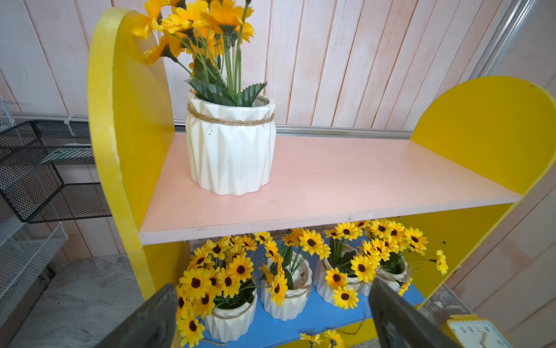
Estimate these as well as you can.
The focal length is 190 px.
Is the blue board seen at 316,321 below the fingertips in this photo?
Yes.
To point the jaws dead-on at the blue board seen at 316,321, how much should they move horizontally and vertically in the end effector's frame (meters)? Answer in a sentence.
To face the blue board seen at 316,321 head-on, the hand should translate 0.080 meters to the right and 0.293 meters down.
